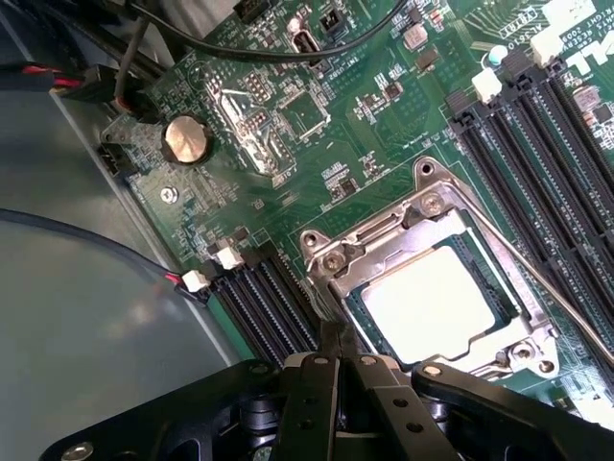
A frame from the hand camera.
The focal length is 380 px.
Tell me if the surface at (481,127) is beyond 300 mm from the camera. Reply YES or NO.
NO
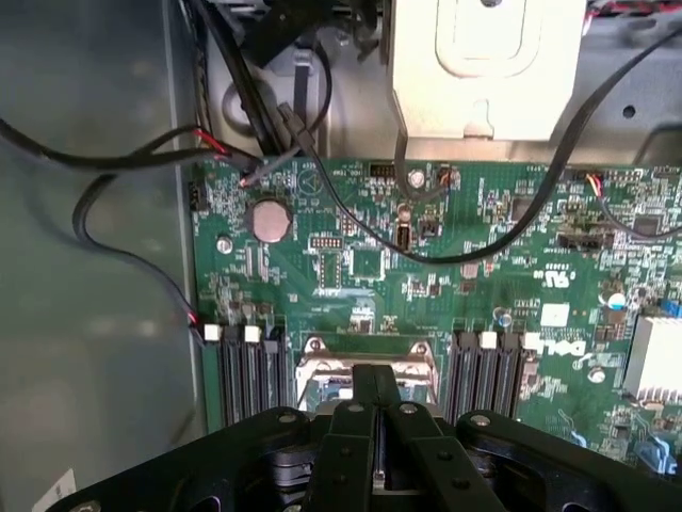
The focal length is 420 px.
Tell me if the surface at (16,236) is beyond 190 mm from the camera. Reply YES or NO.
NO
